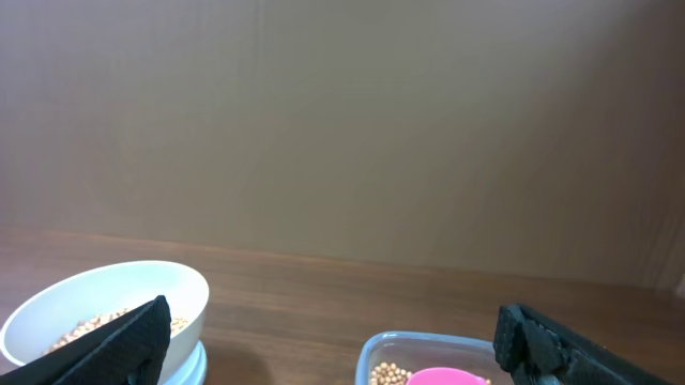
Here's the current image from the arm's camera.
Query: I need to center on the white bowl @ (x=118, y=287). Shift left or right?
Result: left
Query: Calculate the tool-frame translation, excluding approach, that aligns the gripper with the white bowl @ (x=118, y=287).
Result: 25.5 cm left; 19.3 cm down
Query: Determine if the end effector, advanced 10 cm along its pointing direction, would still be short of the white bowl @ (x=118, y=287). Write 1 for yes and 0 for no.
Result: 1
